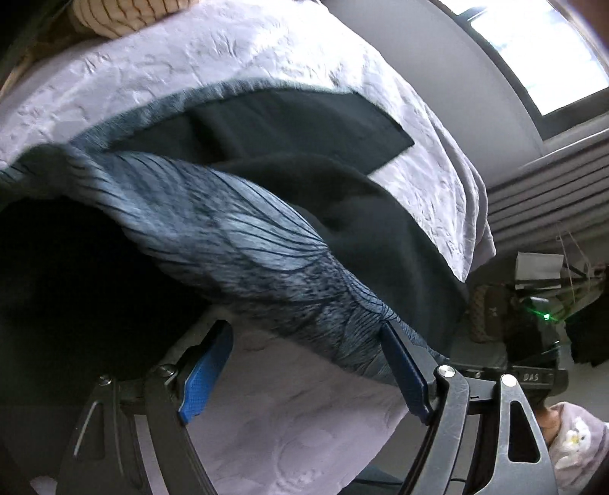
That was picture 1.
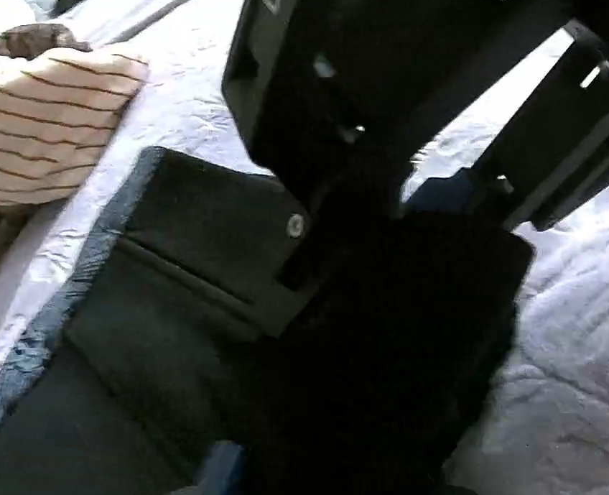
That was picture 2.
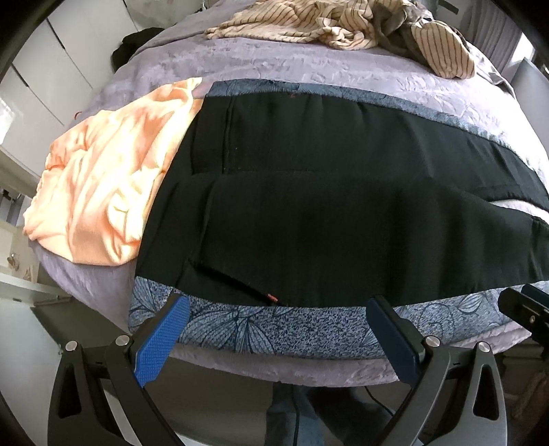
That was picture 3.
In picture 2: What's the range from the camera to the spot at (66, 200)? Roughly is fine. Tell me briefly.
About 368 mm.
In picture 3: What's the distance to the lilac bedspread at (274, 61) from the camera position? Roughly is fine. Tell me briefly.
Roughly 303 mm from the viewpoint.
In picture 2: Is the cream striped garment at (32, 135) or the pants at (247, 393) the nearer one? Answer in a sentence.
The pants are closer.
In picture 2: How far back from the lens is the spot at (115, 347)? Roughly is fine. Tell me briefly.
Maybe 155 mm.
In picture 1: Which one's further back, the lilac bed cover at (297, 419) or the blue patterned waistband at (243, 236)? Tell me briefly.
Farther: the lilac bed cover
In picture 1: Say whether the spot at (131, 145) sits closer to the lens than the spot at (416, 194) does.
yes
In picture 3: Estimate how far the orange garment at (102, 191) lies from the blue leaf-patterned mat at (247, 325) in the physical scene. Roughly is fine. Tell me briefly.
Around 269 mm.
